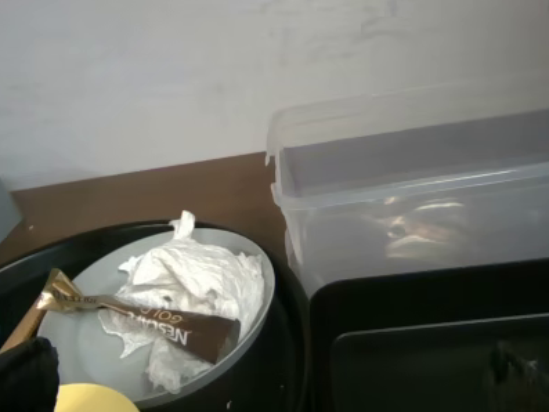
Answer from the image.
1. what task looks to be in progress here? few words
Probably clearing trash off a plate
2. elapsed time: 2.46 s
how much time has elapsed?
2.46 s
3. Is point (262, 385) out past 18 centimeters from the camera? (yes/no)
Yes
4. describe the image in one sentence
A grey plate holding crumpled white tissue and a brown Nescafe Gold wrapper sits in a round black container, next to a clear plastic bin and a black tray on a brown surface against a pale wall.
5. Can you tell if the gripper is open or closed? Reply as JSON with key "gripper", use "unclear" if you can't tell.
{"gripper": "unclear"}
